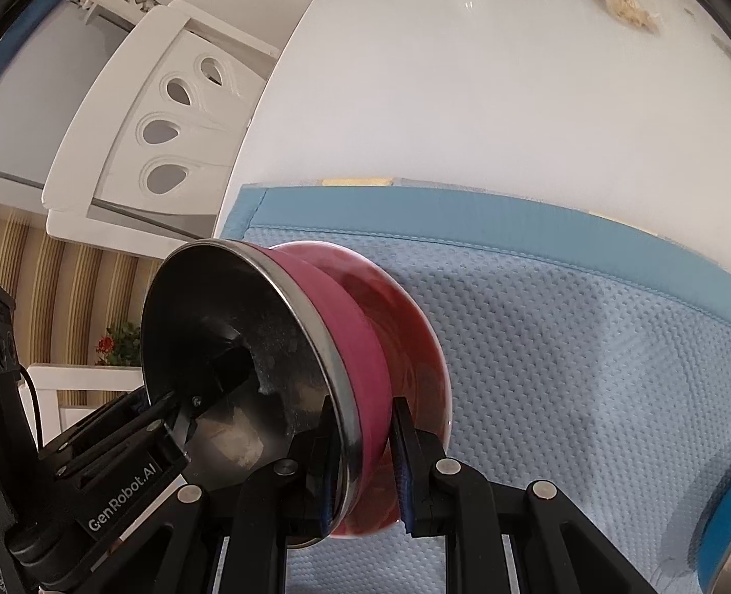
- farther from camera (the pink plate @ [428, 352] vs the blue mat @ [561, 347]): blue mat
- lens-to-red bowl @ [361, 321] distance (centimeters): 10.7
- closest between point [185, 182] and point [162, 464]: point [162, 464]
